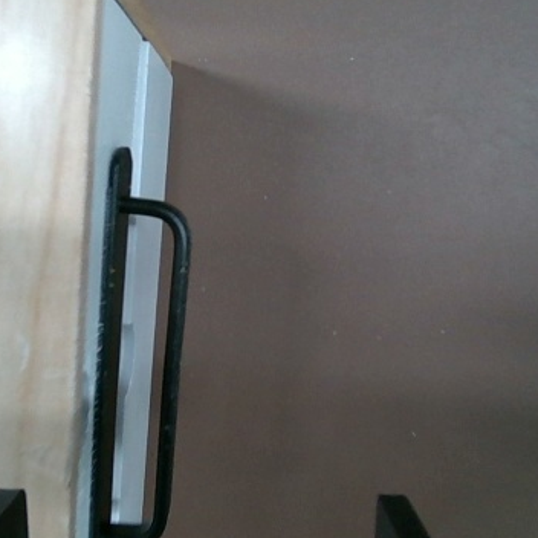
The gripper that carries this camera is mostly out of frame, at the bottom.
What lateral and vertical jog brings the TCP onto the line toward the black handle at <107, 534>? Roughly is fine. 2in to the left, then 2in down.
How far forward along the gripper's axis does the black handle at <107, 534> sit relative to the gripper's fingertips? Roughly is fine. 3in.
